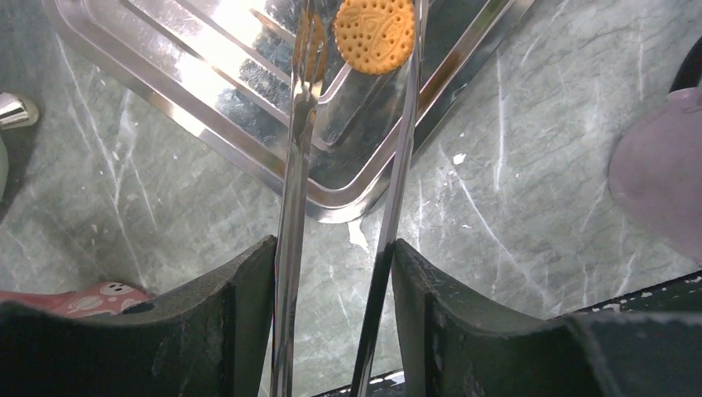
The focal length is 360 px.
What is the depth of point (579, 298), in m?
0.244
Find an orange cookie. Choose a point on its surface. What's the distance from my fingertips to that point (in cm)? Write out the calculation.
Where the fingertips would meet: at (335, 242), depth ≈ 14.9 cm
Orange cookie: at (373, 24), depth ≈ 20.3 cm
Ahead = object depth − fingertip depth = 20.3 − 14.9 = 5.4 cm
Right of the fingertips ≈ 2.0 cm
Down from the fingertips ≈ -11.8 cm
Straight-line distance = √(ahead² + right² + down²) = √(5.4² + 2.0² + (-11.8)²) = 13.1 cm
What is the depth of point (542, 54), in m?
0.205
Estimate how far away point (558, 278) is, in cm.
24.2
